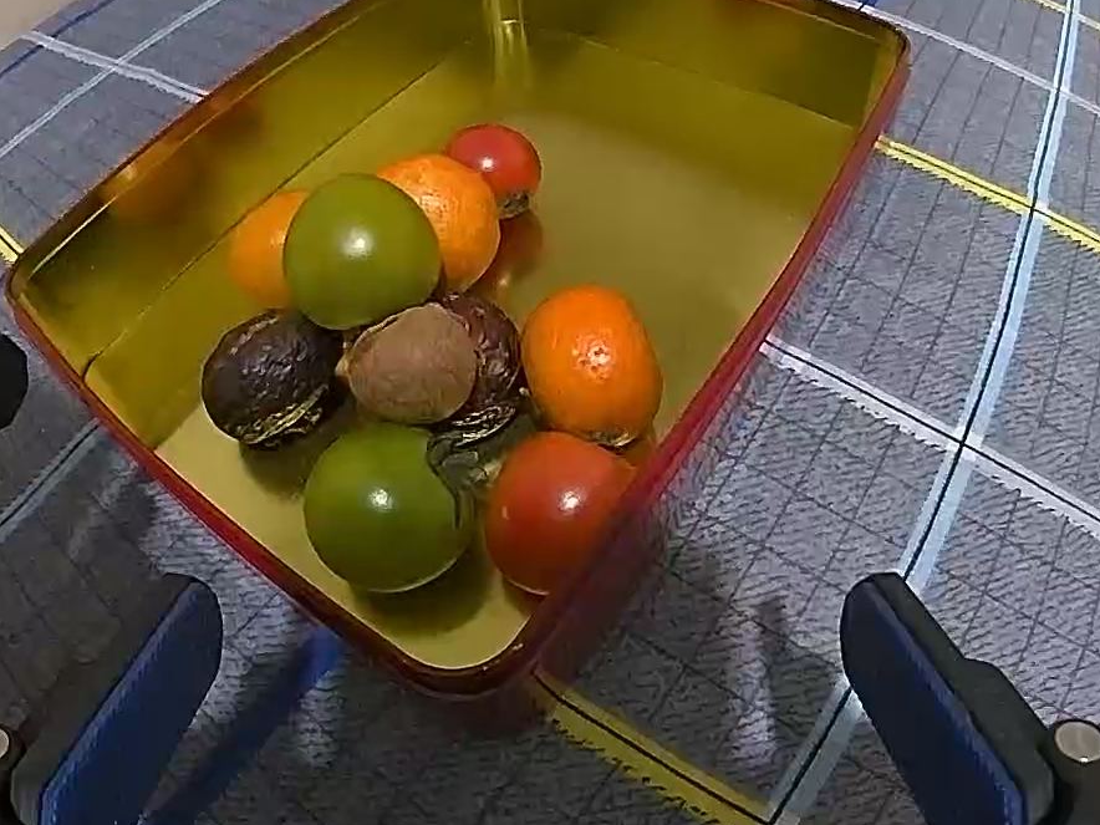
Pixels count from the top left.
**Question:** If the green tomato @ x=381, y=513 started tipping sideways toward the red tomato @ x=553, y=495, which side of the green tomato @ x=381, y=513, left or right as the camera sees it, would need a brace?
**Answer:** right

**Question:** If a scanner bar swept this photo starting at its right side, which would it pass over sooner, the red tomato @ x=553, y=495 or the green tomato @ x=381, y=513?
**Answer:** the red tomato

